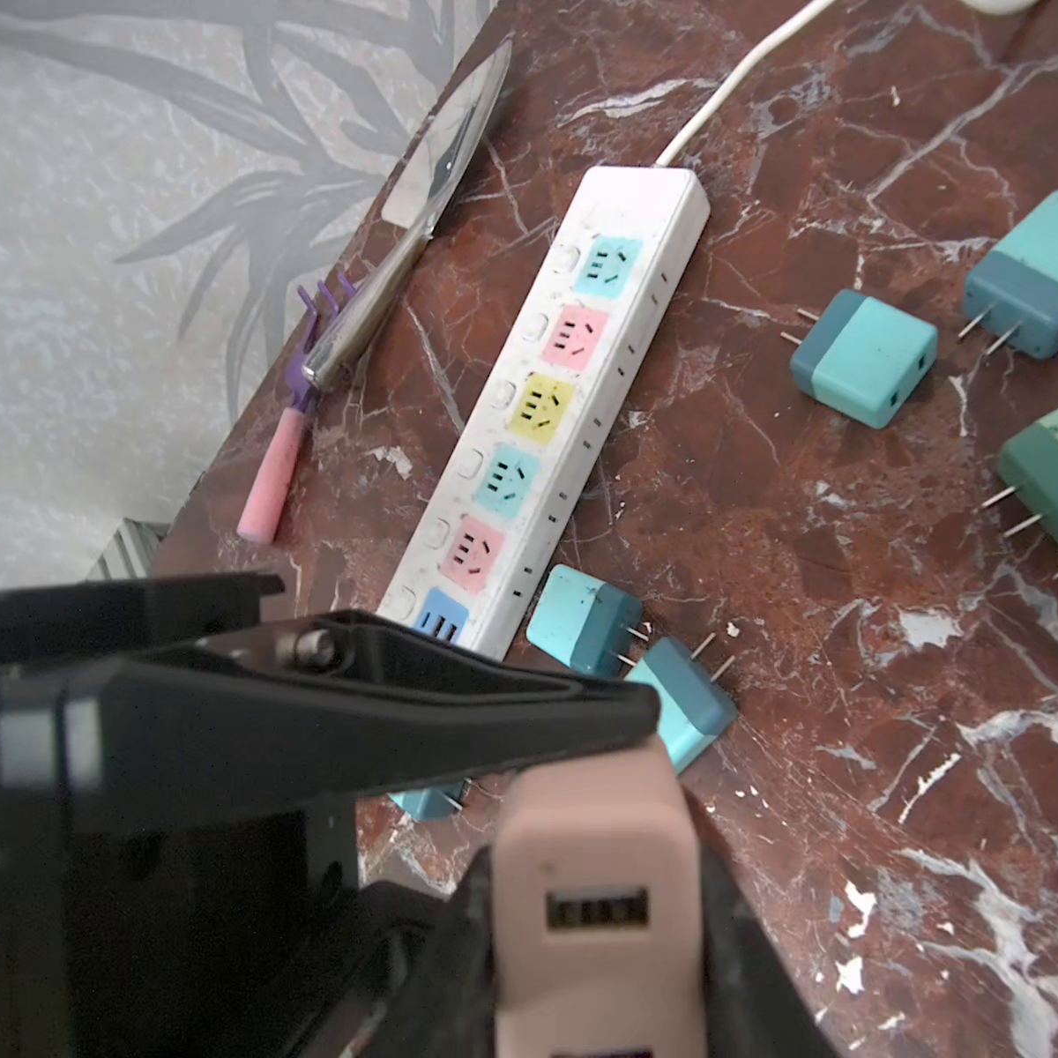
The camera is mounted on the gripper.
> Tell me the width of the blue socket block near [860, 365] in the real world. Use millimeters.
49 millimetres.
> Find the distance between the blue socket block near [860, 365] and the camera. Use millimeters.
253 millimetres.
